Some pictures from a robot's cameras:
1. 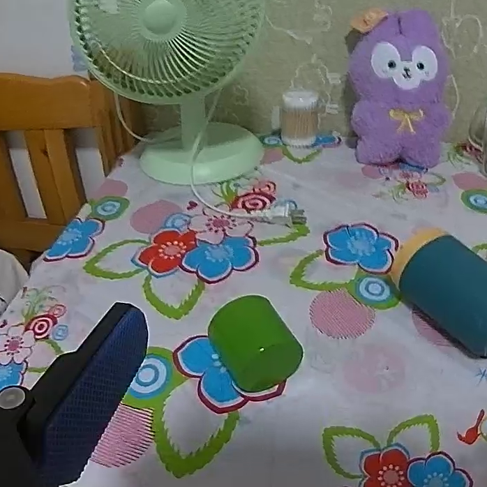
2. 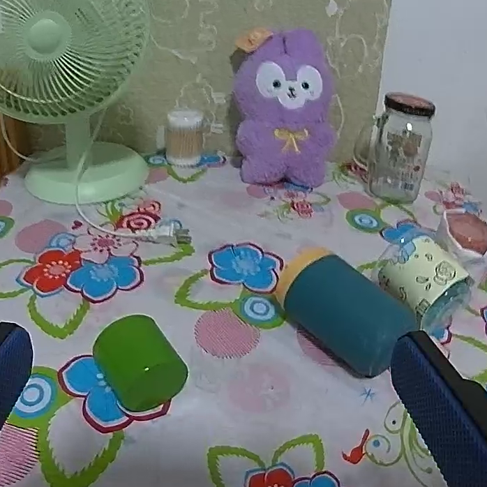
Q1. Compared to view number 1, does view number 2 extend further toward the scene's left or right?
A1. right

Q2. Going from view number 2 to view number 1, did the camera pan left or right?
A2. left

